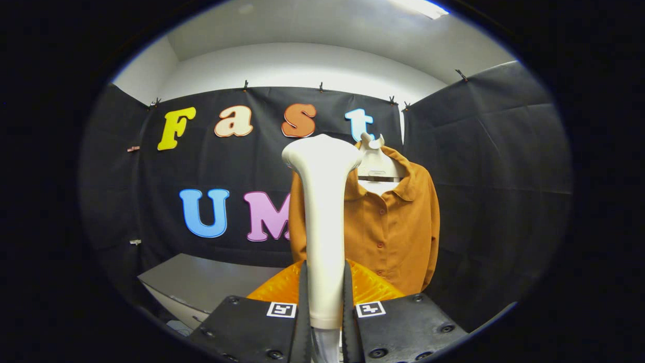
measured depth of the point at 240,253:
0.800 meters.
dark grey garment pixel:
Not in this picture.
